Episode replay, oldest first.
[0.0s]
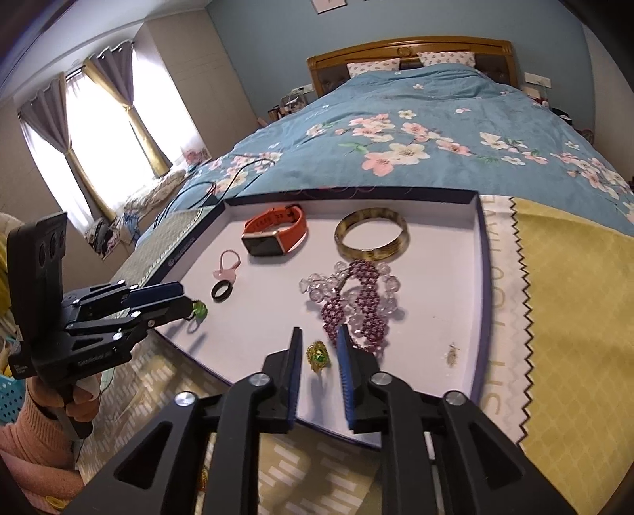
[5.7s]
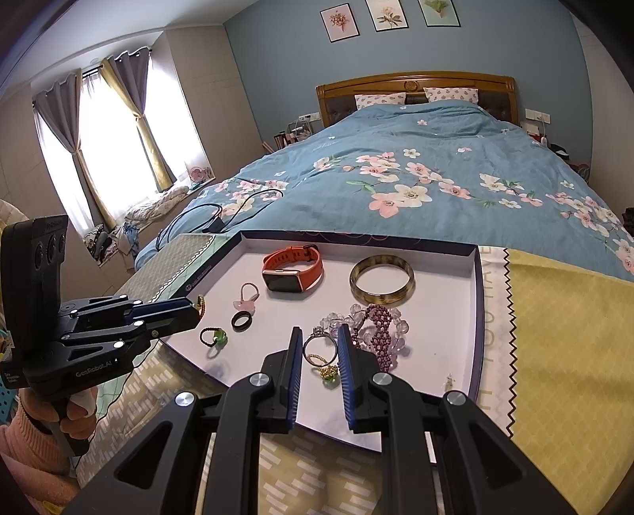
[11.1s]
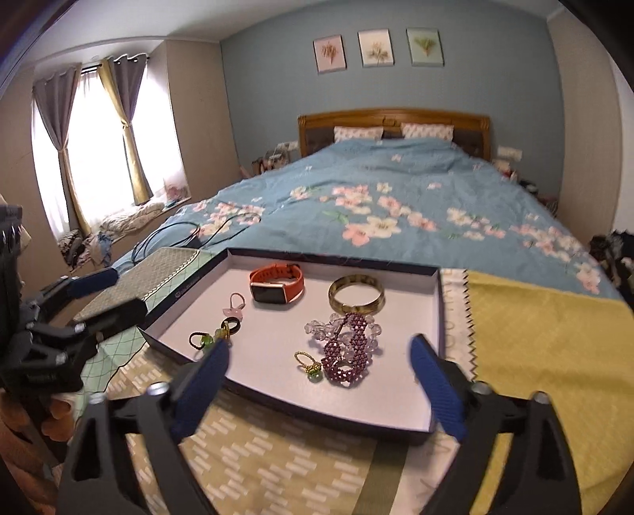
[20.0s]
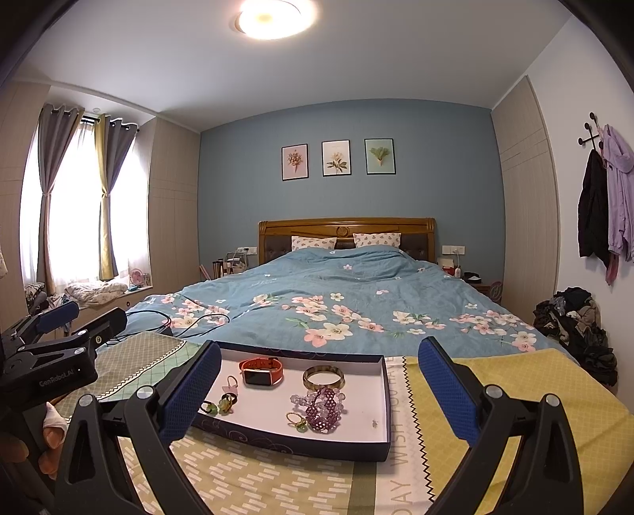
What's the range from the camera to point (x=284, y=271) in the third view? About 311 mm
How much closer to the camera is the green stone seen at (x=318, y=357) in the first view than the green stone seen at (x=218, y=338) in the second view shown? 79 mm
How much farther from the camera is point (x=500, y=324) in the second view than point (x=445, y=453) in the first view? 105 mm
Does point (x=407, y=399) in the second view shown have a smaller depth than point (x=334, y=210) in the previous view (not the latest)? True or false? True
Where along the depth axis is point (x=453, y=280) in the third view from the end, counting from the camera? About 205 mm
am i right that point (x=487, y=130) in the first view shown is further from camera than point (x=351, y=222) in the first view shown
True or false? True
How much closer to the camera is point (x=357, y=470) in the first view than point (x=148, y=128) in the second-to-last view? 1642 mm
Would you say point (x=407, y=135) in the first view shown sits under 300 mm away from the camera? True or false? False
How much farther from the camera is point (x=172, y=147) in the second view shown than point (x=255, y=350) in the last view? 1581 mm
